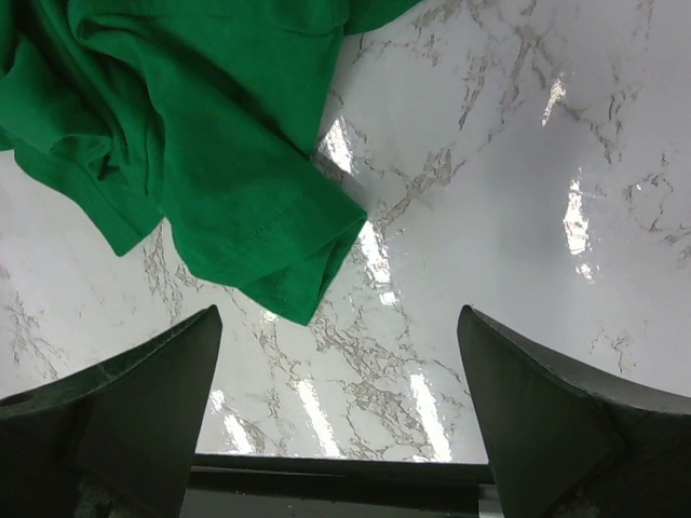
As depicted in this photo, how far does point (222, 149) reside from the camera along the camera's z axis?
0.172 metres

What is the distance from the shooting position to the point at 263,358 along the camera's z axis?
24.5 cm

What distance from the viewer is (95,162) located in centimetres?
20.4

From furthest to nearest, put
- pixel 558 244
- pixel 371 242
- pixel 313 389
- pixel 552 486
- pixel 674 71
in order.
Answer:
pixel 313 389 > pixel 371 242 > pixel 558 244 > pixel 674 71 > pixel 552 486

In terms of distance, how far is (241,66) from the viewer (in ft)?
0.526

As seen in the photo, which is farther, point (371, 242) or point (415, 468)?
point (415, 468)

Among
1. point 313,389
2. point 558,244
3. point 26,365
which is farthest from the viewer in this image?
point 26,365

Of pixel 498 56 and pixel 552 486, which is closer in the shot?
pixel 552 486

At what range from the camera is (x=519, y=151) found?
155 millimetres

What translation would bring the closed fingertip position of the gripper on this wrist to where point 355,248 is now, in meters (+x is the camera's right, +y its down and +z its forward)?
(0.008, -0.026, 0.046)

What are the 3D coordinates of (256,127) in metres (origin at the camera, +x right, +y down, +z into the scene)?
(-0.035, -0.053, 0.170)

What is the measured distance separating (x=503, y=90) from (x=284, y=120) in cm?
8.3

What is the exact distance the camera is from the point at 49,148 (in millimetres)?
163

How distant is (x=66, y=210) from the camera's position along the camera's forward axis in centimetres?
24.7

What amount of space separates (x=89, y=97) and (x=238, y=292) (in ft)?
0.372

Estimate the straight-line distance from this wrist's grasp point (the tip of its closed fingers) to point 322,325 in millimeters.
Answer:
73

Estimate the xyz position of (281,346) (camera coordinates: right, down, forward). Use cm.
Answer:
(-3.5, 4.9, 23.6)

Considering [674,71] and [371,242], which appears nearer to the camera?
[674,71]

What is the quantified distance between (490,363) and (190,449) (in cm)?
8.9

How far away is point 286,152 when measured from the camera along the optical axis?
17.3cm

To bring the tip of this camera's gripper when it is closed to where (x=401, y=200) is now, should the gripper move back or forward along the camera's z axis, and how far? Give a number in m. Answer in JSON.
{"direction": "forward", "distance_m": 0.029}

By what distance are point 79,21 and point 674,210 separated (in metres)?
0.227

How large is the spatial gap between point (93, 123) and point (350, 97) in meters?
0.107

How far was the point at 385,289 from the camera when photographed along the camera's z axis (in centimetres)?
19.8

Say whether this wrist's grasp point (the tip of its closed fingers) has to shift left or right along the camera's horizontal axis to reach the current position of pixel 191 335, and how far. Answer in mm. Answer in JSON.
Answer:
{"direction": "left", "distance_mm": 42}

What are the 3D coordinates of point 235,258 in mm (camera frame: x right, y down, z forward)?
(-49, -1, 191)

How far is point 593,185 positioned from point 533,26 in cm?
5.9
